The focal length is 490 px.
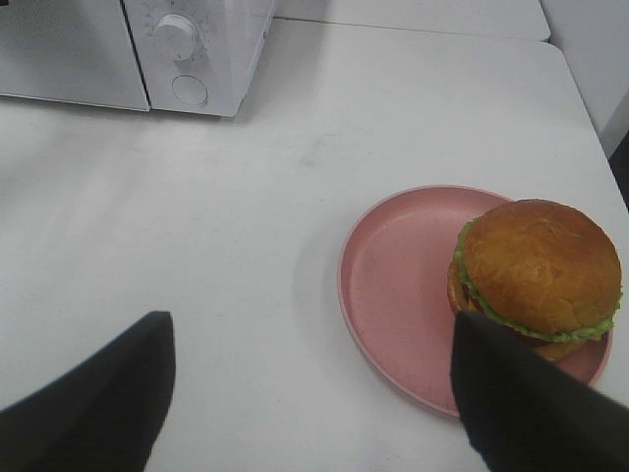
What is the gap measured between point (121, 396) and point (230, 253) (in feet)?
1.119

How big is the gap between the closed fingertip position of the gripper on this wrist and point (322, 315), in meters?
0.273

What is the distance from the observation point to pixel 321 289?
1.329 feet

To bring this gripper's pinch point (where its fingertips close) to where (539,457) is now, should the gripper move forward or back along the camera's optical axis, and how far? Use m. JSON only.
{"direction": "back", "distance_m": 0.038}

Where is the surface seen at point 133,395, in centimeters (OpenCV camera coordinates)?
(-3.4, 3.3, 9.2)

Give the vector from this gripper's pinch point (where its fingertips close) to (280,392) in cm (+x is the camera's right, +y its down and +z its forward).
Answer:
(-2.5, 9.3, 22.9)

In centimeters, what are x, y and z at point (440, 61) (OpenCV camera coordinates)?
(16.0, -19.8, 62.9)

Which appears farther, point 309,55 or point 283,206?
point 309,55

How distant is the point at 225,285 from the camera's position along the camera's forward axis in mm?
405

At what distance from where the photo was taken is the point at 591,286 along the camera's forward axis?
0.297 m

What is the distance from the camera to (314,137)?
1.736 ft

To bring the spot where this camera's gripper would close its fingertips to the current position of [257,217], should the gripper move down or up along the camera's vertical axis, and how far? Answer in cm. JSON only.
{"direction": "up", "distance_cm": 3.1}

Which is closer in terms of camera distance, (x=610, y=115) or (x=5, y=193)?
(x=5, y=193)

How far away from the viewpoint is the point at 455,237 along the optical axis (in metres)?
0.433

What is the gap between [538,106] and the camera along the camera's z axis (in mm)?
575

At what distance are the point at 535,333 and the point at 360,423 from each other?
0.428 ft

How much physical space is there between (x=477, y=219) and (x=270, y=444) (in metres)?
0.213

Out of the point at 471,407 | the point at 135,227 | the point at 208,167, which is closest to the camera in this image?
the point at 471,407

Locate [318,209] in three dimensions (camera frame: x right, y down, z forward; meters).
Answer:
(0.004, -0.007, 0.462)

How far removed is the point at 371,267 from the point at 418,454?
143 millimetres

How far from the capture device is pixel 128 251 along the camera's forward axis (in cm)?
42.5

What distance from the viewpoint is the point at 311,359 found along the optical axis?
1.199 ft

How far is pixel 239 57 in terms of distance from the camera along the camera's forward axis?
501mm

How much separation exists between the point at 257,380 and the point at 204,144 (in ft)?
0.864

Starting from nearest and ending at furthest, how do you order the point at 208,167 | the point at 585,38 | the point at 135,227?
the point at 135,227 → the point at 208,167 → the point at 585,38

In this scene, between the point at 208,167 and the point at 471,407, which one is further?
the point at 208,167

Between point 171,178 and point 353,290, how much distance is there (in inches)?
8.50
